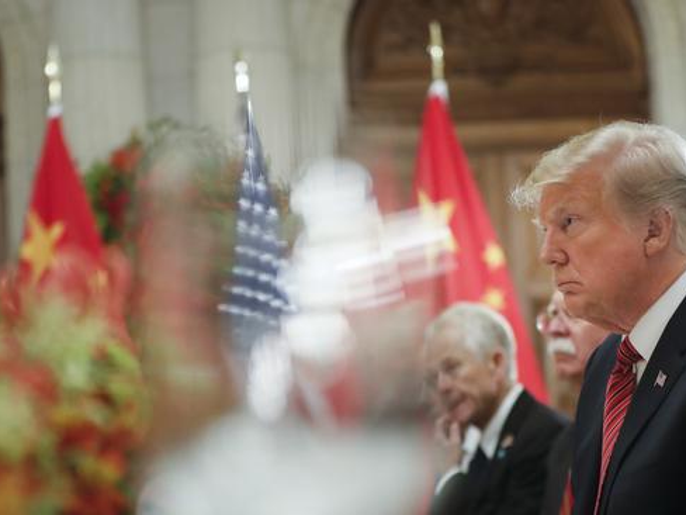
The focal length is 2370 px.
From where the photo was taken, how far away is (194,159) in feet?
8.78

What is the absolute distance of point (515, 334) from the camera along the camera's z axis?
9.50 meters

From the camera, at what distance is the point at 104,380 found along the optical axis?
223 centimetres

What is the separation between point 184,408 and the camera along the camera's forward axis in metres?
1.88

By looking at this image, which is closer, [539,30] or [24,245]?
[24,245]

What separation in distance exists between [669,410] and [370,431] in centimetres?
97

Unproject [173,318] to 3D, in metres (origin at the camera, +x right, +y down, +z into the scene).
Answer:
(-0.14, 0.05, 2.03)

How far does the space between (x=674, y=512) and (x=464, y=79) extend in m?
9.09

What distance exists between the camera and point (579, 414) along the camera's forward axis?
13.7ft

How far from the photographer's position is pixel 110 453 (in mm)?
2009

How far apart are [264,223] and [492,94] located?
10047 millimetres

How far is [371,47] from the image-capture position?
40.8 ft

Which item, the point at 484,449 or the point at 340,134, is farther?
the point at 484,449

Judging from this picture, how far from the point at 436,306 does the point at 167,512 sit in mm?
7931

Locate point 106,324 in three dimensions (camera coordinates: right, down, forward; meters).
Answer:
(-0.21, 0.06, 2.07)

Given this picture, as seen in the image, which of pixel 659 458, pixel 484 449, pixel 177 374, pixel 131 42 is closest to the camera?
pixel 177 374

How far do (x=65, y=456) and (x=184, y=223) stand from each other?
500 millimetres

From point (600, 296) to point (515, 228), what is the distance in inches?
334

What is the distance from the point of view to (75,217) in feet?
32.5

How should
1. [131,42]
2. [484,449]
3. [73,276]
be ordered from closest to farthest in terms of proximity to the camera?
[73,276] → [484,449] → [131,42]

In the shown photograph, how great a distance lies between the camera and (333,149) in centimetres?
438

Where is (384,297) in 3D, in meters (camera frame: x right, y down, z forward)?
(0.06, 0.06, 3.67)
